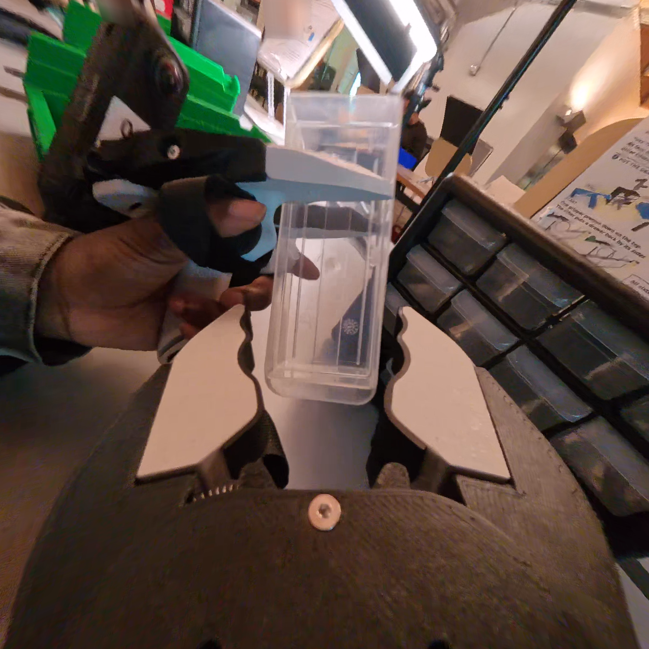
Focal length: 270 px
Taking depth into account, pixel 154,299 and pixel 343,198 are 11 cm apart.
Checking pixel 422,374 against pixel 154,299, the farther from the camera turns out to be pixel 154,299.
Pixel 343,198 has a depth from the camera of 12 cm.
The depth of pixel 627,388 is 17 cm.
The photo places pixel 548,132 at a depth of 390 cm.
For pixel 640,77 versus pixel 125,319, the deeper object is pixel 640,77.
